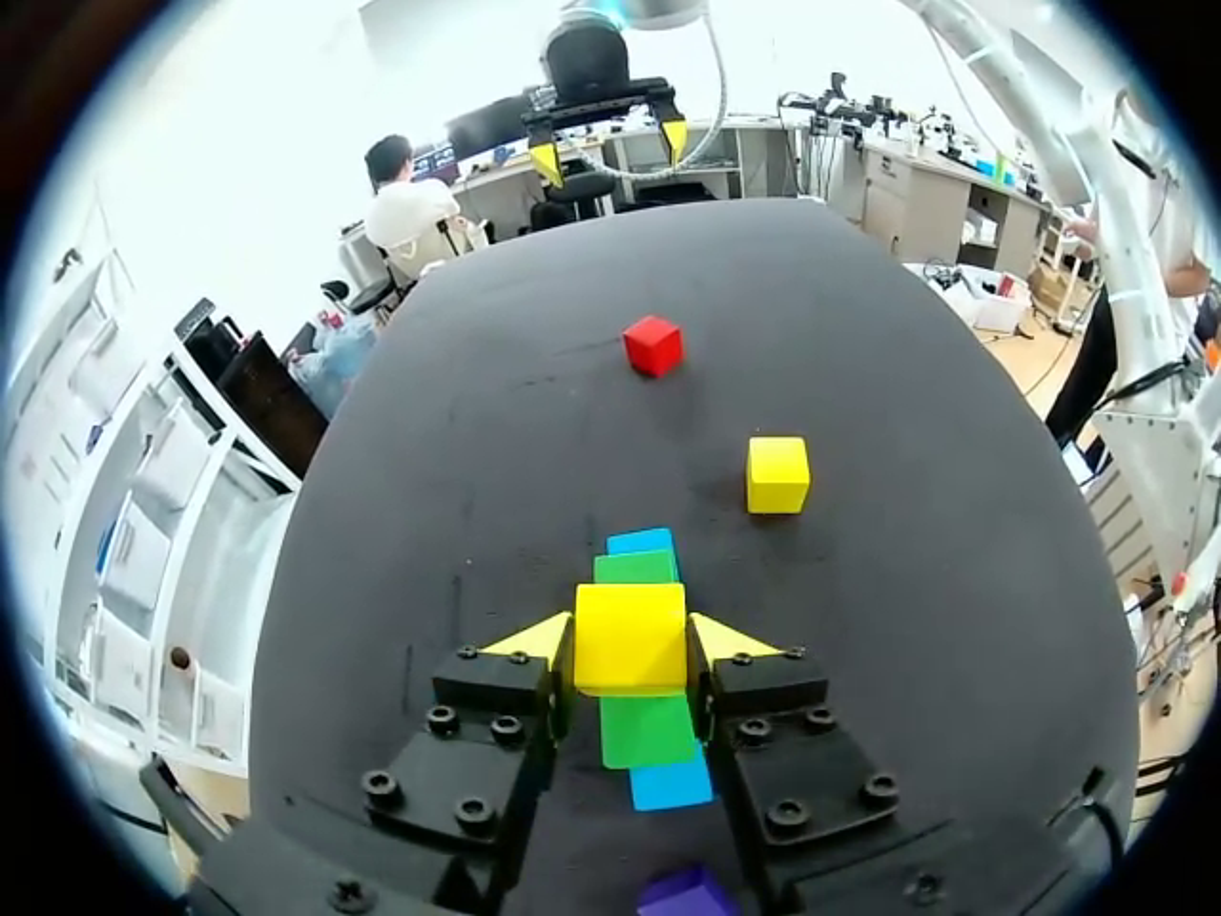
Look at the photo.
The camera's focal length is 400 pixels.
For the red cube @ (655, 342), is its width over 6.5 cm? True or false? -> False
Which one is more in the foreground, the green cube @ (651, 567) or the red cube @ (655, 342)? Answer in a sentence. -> That's the green cube.
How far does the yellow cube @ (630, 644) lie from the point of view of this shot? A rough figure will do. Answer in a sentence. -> I'd estimate 10 cm.
